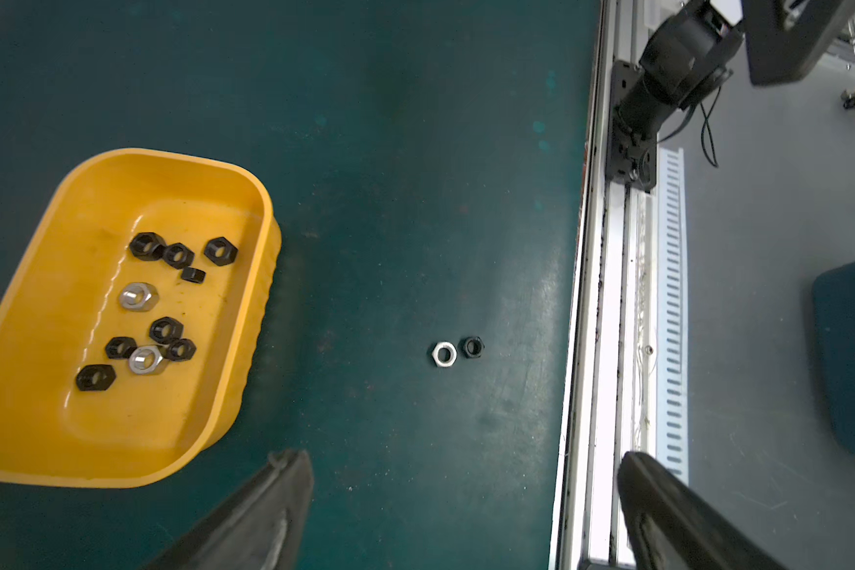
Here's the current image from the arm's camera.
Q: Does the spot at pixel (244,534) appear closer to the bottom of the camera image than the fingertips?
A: yes
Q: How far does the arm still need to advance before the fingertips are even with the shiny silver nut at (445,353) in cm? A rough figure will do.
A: 22 cm
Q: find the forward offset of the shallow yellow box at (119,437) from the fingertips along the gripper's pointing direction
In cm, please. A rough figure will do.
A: 13 cm
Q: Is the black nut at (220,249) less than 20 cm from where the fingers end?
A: no
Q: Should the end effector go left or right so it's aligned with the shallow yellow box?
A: left
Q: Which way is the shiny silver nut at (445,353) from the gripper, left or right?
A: left
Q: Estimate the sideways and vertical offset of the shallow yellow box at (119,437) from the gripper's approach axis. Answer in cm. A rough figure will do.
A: 29 cm to the left and 15 cm down
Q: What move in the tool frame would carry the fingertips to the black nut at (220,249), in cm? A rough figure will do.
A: 25 cm to the left, 3 cm down and 25 cm forward
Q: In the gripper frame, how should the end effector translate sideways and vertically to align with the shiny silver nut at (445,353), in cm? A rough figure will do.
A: 2 cm to the left and 13 cm down
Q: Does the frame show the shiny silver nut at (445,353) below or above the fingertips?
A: above
